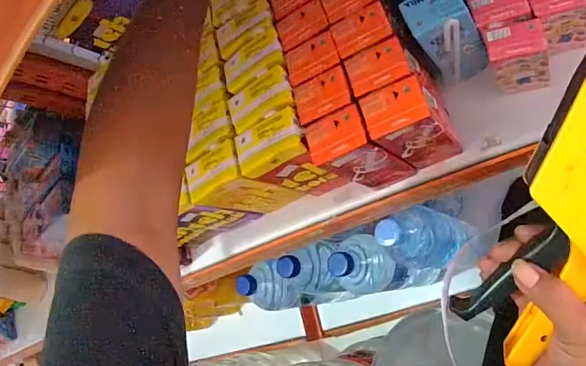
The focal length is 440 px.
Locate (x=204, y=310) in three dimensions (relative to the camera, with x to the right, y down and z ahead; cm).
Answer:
(-20.2, 27.1, 91.7)

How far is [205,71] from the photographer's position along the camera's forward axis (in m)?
0.441

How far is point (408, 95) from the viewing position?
31.7 cm

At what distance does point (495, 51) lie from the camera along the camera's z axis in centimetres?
31.6

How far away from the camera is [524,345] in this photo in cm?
23.7

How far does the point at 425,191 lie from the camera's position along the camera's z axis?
443mm

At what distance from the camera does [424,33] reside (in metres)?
0.320

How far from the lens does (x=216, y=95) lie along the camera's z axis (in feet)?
1.398

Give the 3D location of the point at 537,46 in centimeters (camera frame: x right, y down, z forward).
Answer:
(18.5, -11.6, 29.5)

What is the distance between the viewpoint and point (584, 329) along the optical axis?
0.666 feet

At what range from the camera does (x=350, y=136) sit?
1.118ft

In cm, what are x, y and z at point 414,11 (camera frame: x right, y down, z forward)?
(9.1, -14.1, 32.5)
